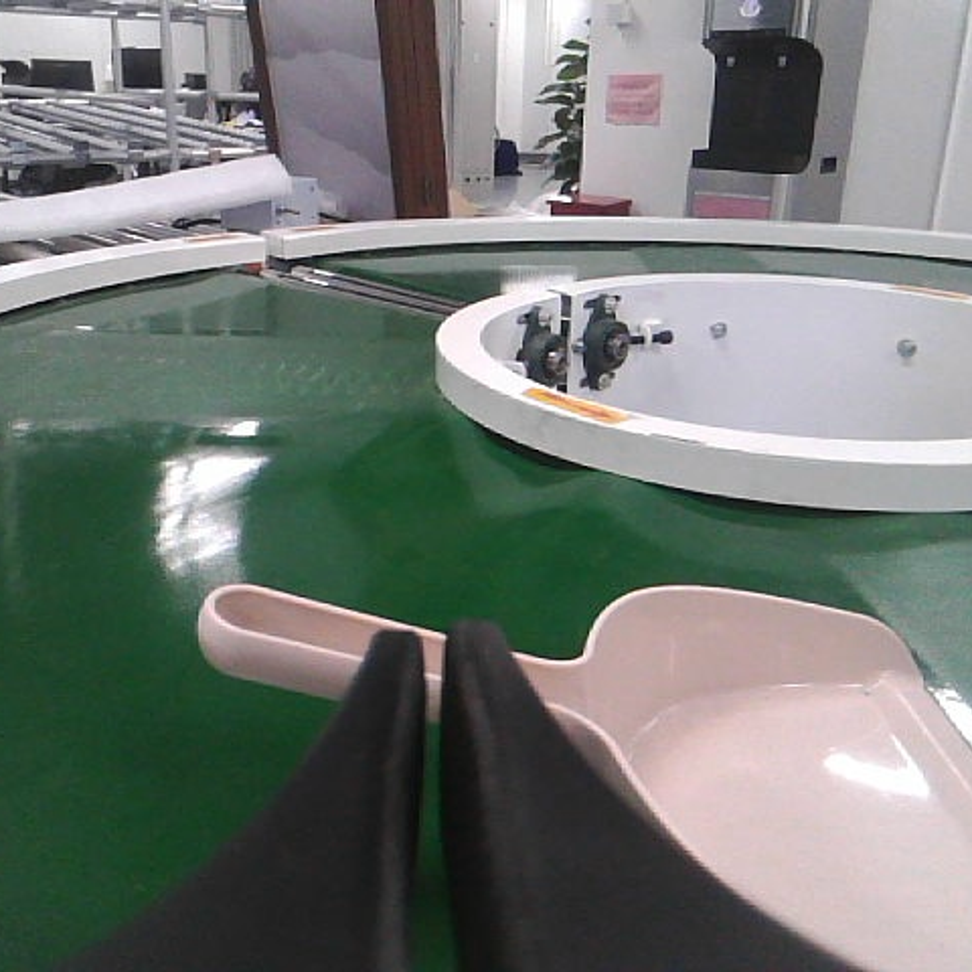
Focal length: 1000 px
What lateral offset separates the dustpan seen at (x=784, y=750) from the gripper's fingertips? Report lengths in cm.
13.9 right
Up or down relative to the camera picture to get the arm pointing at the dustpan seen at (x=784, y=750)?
down
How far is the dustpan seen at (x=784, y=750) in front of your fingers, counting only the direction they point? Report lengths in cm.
21.1
